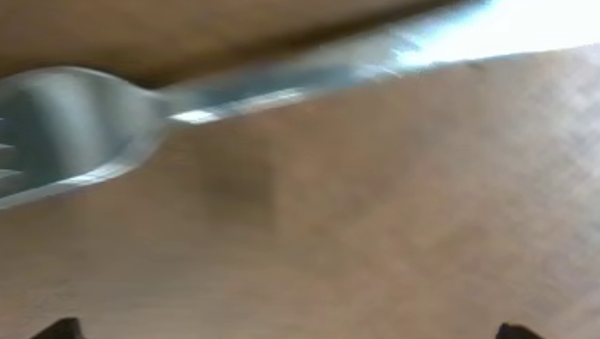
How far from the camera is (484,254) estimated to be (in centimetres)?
14.6

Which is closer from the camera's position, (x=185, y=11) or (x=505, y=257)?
(x=185, y=11)

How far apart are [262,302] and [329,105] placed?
5.6 cm

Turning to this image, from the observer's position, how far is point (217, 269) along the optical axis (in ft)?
0.468

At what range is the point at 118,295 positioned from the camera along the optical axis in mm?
144

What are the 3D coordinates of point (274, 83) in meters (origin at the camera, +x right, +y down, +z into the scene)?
(-0.006, -0.020, 0.126)

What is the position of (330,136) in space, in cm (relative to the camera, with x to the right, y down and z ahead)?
(0.7, -0.8, 13.1)

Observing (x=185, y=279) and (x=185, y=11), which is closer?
(x=185, y=11)

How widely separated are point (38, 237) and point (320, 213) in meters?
0.070

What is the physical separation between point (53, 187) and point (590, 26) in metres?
0.130

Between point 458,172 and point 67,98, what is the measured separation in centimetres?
9.4

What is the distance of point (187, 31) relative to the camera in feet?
0.394

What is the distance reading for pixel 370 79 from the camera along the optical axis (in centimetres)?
12.7

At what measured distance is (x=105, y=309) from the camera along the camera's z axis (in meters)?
0.145

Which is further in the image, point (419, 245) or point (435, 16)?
point (419, 245)

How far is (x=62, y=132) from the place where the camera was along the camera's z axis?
12.7 cm

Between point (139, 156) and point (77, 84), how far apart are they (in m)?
0.021

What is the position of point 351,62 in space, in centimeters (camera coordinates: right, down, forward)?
(1.2, -2.4, 12.5)

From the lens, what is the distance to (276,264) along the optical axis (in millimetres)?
143

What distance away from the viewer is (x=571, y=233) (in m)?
0.145

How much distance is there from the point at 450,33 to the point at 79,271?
0.107 m
